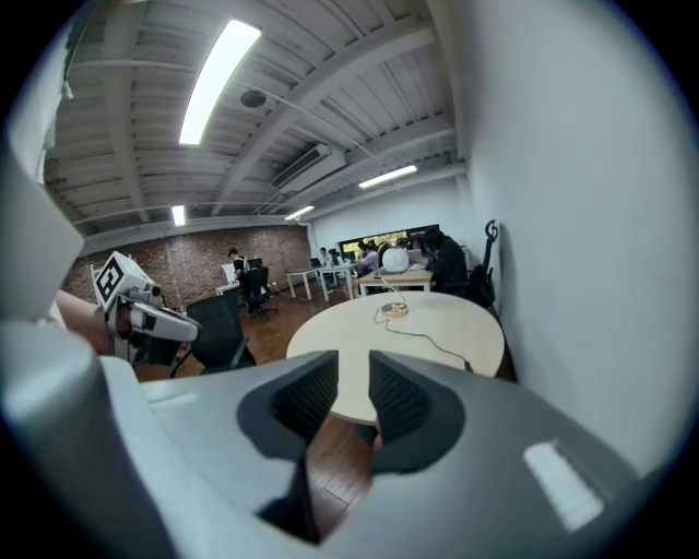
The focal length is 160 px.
Where in the image can you see a lamp? Answer: <392, 262>
Give the 3D distance separating the spot at <200, 287> and the spot at <372, 127>. Measure in metres. Answer: From the spot at <200, 287> to the spot at <372, 127> it is 5.37 metres.
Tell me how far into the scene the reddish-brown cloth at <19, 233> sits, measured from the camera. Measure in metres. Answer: I can't spot any reddish-brown cloth.
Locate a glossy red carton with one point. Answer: I don't see the glossy red carton anywhere in the frame.
